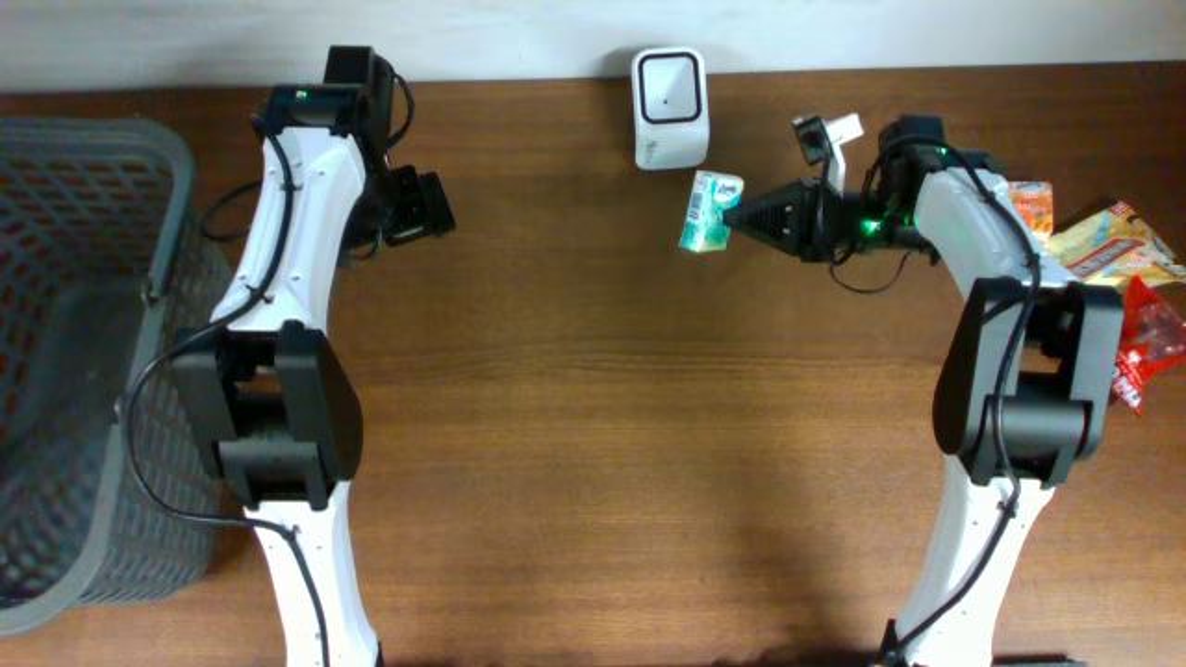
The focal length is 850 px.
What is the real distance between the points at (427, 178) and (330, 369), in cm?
36.2
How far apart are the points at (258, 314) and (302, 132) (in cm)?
16.3
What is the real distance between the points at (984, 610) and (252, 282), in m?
0.58
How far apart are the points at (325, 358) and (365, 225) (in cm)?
28.2
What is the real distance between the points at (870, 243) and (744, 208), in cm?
12.5
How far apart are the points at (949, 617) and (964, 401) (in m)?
0.19
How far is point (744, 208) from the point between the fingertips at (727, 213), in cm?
1.8
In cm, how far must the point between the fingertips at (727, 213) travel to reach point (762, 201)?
3.7
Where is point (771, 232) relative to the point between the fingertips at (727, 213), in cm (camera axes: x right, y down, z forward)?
4.3, 1.9, -0.5
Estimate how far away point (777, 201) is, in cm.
81.3
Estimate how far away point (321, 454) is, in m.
0.56
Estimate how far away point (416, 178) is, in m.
0.83
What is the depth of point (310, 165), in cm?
60.8
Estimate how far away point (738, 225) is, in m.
0.83
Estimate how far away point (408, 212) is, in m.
0.82
